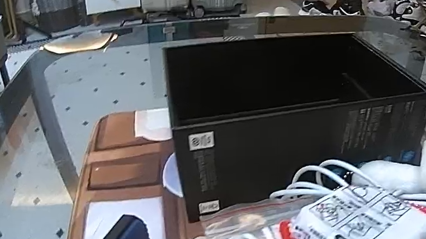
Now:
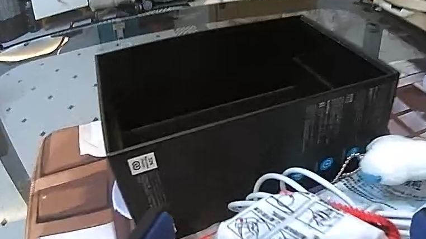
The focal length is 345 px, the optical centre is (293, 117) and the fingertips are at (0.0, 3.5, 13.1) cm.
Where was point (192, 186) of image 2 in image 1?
[239, 171]
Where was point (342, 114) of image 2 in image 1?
[380, 123]
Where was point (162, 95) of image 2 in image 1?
[217, 91]
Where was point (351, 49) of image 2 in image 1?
[394, 67]
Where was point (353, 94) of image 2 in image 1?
[391, 105]
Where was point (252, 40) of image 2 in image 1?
[304, 51]
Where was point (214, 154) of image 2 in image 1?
[265, 142]
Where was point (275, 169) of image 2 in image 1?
[314, 162]
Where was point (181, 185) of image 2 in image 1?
[230, 168]
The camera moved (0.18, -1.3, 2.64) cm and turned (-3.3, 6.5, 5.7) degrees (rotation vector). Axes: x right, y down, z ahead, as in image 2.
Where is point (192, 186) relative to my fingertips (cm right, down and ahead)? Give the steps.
Same point in image 1: (239, 171)
Lens distortion: too large to triangulate
Depth by eye ≈ 16.8 cm
Right of the camera ≈ -5.2 cm
Down from the camera ≈ 3.5 cm
Offset = (right, down, depth) - fingertips = (-5.2, 3.5, 16.8) - (0.0, 3.5, 13.1) = (-5.2, 0.0, 3.7) cm
Between the fingers? no
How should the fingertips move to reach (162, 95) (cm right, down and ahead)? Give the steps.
Same point in image 1: (217, 91)
Lens distortion: too large to triangulate
Depth by eye ≈ 25.4 cm
Right of the camera ≈ -10.2 cm
Down from the camera ≈ -1.8 cm
Offset = (right, down, depth) - fingertips = (-10.2, -1.8, 25.4) - (0.0, 3.5, 13.1) = (-10.2, -5.3, 12.3) cm
Between the fingers? no
